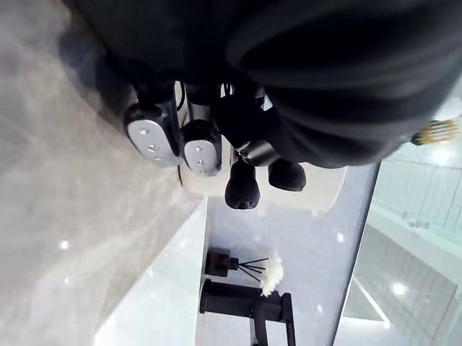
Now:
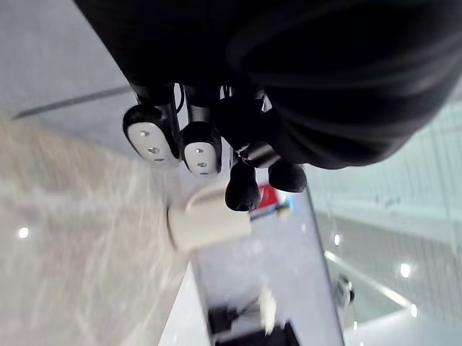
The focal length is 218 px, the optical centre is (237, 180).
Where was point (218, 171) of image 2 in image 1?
on the gripper
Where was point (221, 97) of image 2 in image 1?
moved
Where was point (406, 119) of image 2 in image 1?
on the gripper
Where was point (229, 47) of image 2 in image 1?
on the gripper
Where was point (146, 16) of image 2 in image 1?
on the gripper
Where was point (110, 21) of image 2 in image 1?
on the gripper
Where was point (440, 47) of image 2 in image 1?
on the gripper
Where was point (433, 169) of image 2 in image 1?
out of view
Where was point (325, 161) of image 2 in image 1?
on the gripper
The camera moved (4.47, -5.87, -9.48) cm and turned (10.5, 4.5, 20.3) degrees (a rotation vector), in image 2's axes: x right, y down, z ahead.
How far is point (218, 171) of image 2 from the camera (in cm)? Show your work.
In image 1: it moves with the camera, so can't triangulate
Depth: about 11.5 cm
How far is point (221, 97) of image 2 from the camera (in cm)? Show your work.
In image 1: it moved, so can't triangulate
Depth: about 10.2 cm
